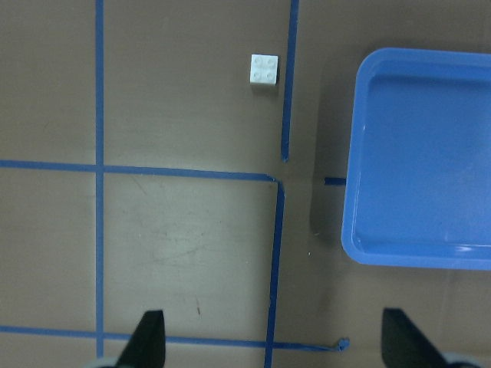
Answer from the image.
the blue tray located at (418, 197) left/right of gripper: right
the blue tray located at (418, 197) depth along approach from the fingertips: 12 in
